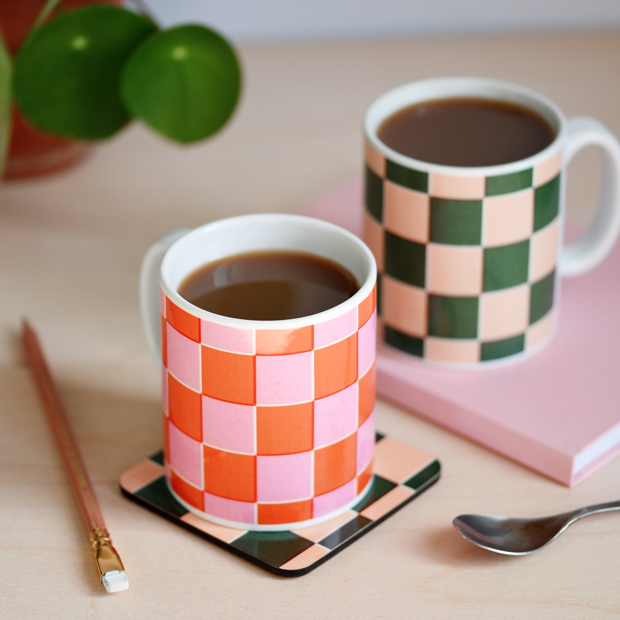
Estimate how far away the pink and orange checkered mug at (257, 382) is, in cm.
77.3
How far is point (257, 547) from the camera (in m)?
0.797
